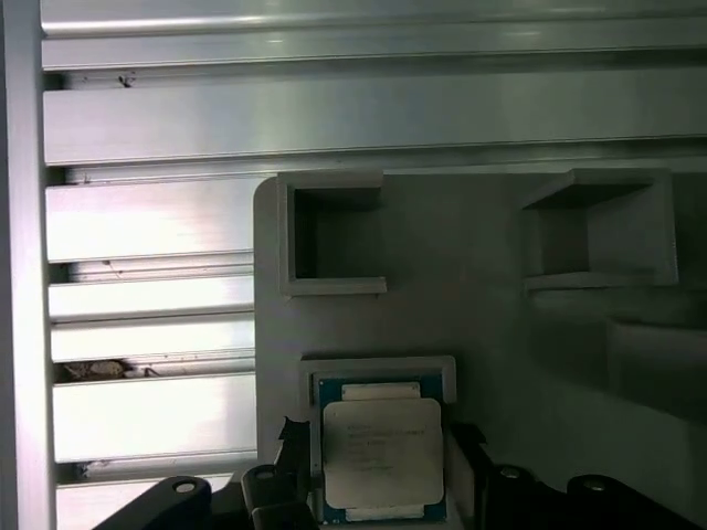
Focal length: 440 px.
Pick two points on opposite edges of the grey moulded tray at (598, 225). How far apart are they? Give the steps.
True span ≈ 3.8 cm
Opposite edges: (596, 169), (600, 287)
Span in the image = √((600 − 596)² + (287 − 169)²) = 118 px
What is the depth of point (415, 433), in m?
0.155
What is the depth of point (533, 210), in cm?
17.6
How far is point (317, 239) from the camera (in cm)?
17.3
